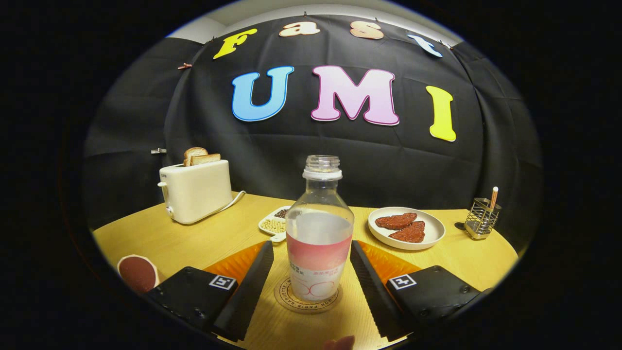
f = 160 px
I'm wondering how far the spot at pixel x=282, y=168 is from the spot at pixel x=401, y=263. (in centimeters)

56 centimeters

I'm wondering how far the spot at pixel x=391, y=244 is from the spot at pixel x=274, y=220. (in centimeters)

24 centimeters

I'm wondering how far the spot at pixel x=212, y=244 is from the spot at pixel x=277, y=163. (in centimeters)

43 centimeters

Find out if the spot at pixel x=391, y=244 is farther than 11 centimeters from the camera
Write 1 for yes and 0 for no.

1

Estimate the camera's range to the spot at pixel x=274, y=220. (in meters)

0.32 meters

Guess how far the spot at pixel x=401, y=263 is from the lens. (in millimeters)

94 millimeters

